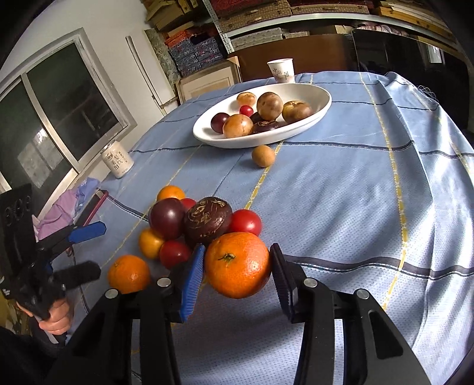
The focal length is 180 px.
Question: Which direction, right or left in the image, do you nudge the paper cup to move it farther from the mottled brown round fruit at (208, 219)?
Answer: right

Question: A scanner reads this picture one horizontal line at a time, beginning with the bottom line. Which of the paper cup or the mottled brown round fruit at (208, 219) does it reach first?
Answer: the mottled brown round fruit

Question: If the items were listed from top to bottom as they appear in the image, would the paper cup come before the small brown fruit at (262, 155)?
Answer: yes

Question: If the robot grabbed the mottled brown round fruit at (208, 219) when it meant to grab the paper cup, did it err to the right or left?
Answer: left

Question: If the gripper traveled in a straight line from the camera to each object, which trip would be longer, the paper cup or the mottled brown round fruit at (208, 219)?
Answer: the paper cup

